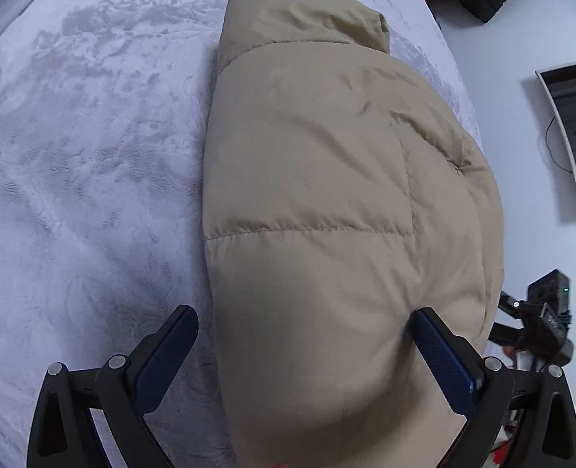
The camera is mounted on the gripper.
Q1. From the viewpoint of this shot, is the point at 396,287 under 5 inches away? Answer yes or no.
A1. yes

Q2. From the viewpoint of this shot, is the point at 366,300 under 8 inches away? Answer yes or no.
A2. yes

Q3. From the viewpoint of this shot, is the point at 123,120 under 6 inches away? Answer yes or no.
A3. yes

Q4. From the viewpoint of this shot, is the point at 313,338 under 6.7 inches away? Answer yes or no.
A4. yes

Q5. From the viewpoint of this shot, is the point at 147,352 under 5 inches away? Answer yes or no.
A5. yes

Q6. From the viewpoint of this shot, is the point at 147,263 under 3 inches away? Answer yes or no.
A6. no

